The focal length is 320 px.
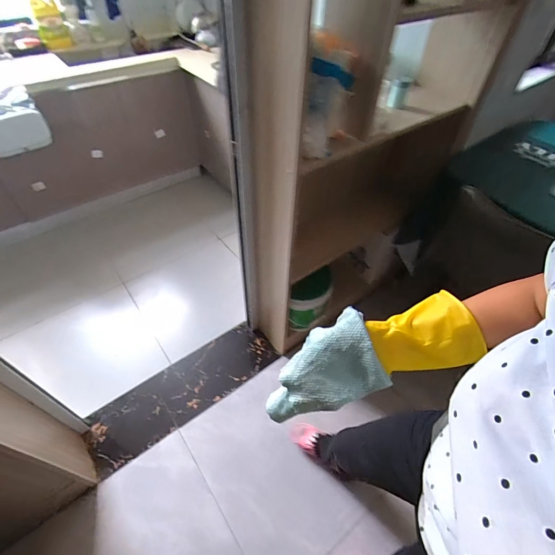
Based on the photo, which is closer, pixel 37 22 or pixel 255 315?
pixel 255 315

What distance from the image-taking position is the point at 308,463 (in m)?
1.185

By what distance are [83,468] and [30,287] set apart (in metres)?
1.446

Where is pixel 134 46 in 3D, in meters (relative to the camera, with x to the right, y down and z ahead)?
(-0.852, -1.378, 1.909)

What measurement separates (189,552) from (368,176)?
1414 mm

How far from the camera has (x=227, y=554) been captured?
1.025 meters

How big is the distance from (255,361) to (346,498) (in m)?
0.614

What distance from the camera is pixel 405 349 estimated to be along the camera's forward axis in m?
0.448

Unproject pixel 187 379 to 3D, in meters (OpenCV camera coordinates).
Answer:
(-0.392, 0.443, 1.391)

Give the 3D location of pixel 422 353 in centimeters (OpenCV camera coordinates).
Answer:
(20.1, 10.5, 44.4)

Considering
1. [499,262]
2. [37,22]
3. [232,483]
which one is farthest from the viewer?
[37,22]

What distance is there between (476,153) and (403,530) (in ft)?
4.688

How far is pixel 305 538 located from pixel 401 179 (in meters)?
1.315

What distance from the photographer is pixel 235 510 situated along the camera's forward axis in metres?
1.078

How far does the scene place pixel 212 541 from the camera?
3.404 ft

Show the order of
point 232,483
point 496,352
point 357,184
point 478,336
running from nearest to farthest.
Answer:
point 496,352 → point 478,336 → point 232,483 → point 357,184

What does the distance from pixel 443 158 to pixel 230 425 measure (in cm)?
134.6

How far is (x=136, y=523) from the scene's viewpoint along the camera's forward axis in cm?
105.0

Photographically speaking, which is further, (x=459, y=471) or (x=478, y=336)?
(x=478, y=336)

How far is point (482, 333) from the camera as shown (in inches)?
16.58

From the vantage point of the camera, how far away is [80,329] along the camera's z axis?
179.0cm

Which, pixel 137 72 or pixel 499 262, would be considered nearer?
pixel 499 262

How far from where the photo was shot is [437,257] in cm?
149.9
